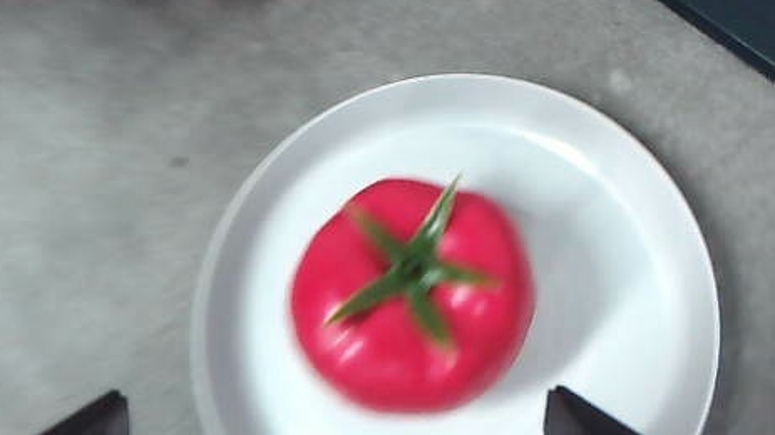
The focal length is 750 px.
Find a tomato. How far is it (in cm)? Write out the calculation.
Location: (414, 291)
Opposite edges: (329, 383), (501, 211)
Span in the image = √((501 - 329)² + (383 - 211)²) = 243 px
Actual span ≈ 7.8 cm
Distance from the camera = focal length · actual span / span in the image = 750 · 7.8 / 243 = 24.1 cm
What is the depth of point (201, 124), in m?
0.343
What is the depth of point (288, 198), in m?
0.311
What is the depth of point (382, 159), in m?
0.306
